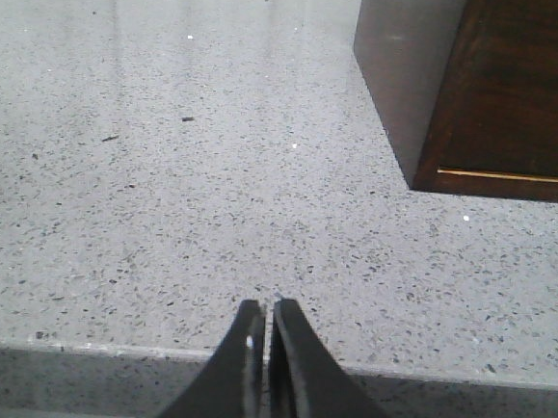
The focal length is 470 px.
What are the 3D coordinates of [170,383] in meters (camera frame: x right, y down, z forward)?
(-0.039, 0.063, 0.173)

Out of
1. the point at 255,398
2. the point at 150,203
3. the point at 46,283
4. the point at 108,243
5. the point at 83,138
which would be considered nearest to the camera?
the point at 255,398

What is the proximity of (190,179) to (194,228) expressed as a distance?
0.141 feet

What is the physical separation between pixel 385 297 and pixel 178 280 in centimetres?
8.5

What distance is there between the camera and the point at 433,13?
0.818ft

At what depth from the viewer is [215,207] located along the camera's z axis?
23.7 centimetres

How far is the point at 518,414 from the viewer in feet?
0.57

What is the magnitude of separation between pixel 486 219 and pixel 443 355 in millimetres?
98

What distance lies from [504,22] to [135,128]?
0.21 m

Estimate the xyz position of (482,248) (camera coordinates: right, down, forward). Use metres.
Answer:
(0.096, 0.019, 0.228)

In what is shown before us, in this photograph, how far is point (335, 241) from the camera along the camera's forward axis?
0.22 metres

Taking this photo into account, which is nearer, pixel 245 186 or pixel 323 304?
pixel 323 304

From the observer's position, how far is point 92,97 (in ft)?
1.08

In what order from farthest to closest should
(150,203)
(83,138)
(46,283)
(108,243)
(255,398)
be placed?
(83,138), (150,203), (108,243), (46,283), (255,398)

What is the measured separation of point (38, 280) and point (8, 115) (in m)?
0.16

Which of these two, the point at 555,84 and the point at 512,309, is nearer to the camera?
the point at 512,309

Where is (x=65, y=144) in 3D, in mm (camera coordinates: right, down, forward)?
(-124, -37, 274)

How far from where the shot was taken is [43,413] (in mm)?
179

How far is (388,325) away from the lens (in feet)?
0.61

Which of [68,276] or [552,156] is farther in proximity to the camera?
[552,156]

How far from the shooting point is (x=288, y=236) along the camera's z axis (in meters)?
0.22

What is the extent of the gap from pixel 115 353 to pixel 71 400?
30 mm

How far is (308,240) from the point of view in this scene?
222 millimetres
